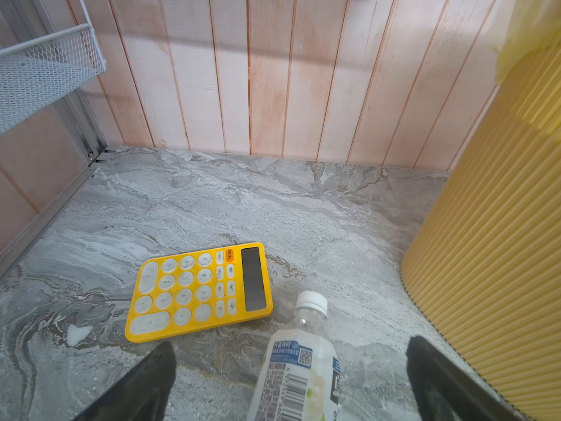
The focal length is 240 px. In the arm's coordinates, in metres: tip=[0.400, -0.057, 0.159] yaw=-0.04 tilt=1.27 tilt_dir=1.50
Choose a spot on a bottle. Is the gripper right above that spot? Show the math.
Bottle: at (296, 393)
Spot straight below the gripper: (280, 397)
Offset right in the image ≈ 0.011 m
Offset up in the image ≈ 0.002 m
Image right, in the arm's axes = (cos(yaw), sin(yaw)) = (cos(-0.04), sin(-0.04)) = (0.999, -0.040)
Image up, in the arm's axes = (-sin(yaw), cos(yaw)) = (0.040, 0.999)
Move = offset right · image right + offset up · image up = 0.011 · (0.999, -0.040) + 0.002 · (0.040, 0.999) = (0.011, 0.002) m
New position = tip + move = (0.400, -0.057) + (0.011, 0.002) = (0.411, -0.055) m
Length of the move = √(0.011² + 0.002²) = 0.011 m
Lined up (within 0.02 m)? 0.011 < 0.02, so yes
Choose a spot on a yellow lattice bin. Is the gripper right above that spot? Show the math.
Yellow lattice bin: at (519, 265)
Spot straight below the gripper: (280, 397)
Offset right in the image ≈ 0.164 m
Offset up in the image ≈ 0.063 m
Image right, in the arm's axes = (cos(yaw), sin(yaw)) = (cos(-0.04), sin(-0.04)) = (0.999, -0.040)
Image up, in the arm's axes = (-sin(yaw), cos(yaw)) = (0.040, 0.999)
Move = offset right · image right + offset up · image up = 0.164 · (0.999, -0.040) + 0.063 · (0.040, 0.999) = (0.166, 0.056) m
New position = tip + move = (0.400, -0.057) + (0.166, 0.056) = (0.566, -0.001) m
Length of the move = √(0.166² + 0.056²) = 0.175 m
Lined up (within 0.02 m)? 0.175 ≥ 0.02, so no
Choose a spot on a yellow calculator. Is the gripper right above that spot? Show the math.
Yellow calculator: at (208, 288)
Spot straight below the gripper: (280, 397)
Offset right in the image ≈ -0.076 m
Offset up in the image ≈ 0.093 m
Image right, in the arm's axes = (cos(yaw), sin(yaw)) = (cos(-0.04), sin(-0.04)) = (0.999, -0.040)
Image up, in the arm's axes = (-sin(yaw), cos(yaw)) = (0.040, 0.999)
Move = offset right · image right + offset up · image up = -0.076 · (0.999, -0.040) + 0.093 · (0.040, 0.999) = (-0.072, 0.096) m
New position = tip + move = (0.400, -0.057) + (-0.072, 0.096) = (0.328, 0.039) m
Length of the move = √((-0.072)² + 0.096²) = 0.120 m
Lined up (within 0.02 m)? 0.120 ≥ 0.02, so no
